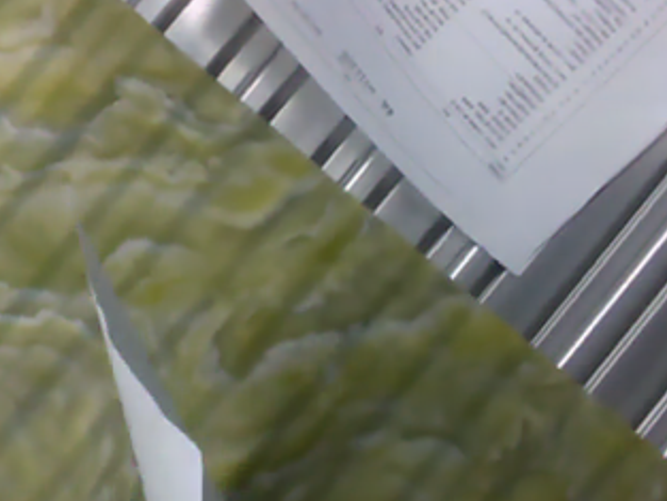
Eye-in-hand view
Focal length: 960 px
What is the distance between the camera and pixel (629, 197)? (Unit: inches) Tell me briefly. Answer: 22.7 inches.
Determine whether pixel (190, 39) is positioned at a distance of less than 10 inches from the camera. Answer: No
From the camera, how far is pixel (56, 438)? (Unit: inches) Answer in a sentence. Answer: I'd estimate 20.6 inches.
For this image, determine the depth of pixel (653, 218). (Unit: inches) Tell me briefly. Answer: Close to 22.8 inches.
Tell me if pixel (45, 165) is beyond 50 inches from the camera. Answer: No
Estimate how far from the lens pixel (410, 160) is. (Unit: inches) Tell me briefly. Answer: Around 21.7 inches.
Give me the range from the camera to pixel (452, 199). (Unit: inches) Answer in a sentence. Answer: The depth is 22.0 inches.
